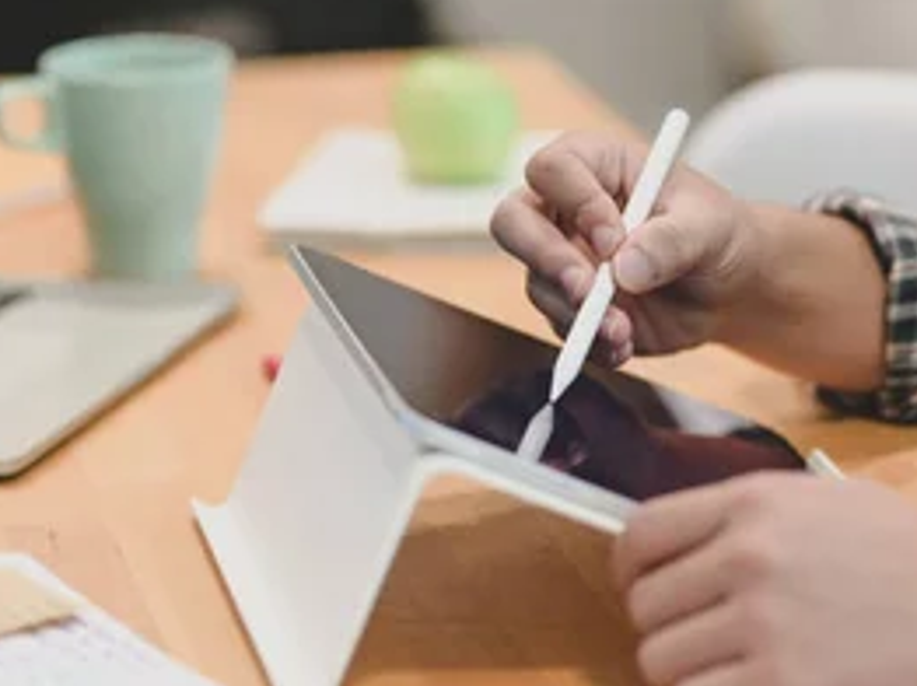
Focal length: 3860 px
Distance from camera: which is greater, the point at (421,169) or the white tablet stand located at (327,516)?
point at (421,169)

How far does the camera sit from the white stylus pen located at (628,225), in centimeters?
159.2

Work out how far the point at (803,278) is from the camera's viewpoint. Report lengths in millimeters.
1676

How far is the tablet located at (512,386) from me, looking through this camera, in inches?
59.7

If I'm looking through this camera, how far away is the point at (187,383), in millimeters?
1771

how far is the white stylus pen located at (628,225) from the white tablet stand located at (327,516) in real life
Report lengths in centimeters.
21.8

